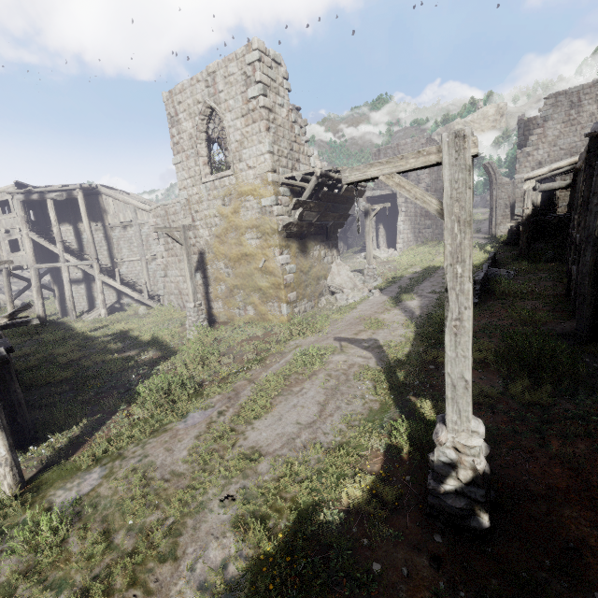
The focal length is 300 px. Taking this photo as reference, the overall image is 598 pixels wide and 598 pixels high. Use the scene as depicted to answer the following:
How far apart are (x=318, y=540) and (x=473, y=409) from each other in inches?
159

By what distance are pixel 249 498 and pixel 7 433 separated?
15.3ft

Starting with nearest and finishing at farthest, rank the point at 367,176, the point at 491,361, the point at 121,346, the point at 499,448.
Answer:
the point at 367,176
the point at 499,448
the point at 491,361
the point at 121,346

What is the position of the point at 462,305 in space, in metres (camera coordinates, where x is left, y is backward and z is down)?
(-1.91, -3.50, 0.07)

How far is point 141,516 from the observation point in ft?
14.7

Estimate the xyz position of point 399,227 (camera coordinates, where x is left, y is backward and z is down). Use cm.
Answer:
(-948, -2822, -675)

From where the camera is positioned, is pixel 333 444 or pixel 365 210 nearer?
pixel 333 444

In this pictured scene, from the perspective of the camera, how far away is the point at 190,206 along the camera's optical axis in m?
15.2

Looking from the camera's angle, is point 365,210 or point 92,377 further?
point 365,210

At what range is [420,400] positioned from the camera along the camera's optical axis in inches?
264

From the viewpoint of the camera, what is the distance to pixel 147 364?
39.1 feet

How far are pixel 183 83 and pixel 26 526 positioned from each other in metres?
16.3

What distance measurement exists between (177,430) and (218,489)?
2.29 metres

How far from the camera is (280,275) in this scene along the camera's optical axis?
1302 centimetres

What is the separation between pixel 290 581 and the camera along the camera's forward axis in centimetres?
351

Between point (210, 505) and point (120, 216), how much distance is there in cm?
2587

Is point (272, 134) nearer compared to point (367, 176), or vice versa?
point (367, 176)

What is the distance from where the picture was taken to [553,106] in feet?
79.9

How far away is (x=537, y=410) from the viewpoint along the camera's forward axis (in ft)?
19.0

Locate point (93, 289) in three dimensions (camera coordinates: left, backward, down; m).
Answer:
(17.24, -25.14, -0.82)

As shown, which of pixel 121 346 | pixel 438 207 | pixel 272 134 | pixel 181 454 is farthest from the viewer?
pixel 121 346

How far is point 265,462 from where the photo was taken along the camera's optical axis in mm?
5238

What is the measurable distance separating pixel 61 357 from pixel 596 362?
1881 centimetres
